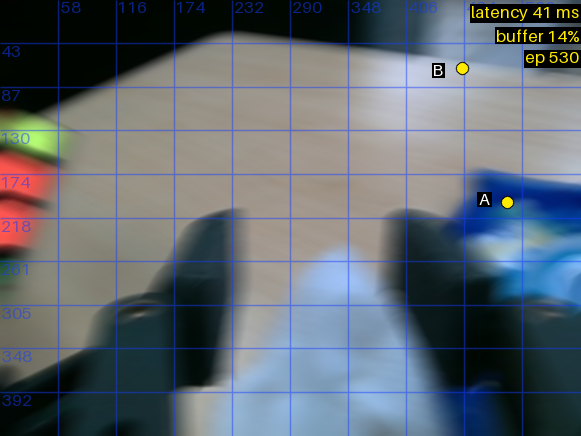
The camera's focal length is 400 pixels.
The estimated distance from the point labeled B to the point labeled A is 26.6 cm.
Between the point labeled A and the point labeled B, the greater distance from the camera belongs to the point labeled B.
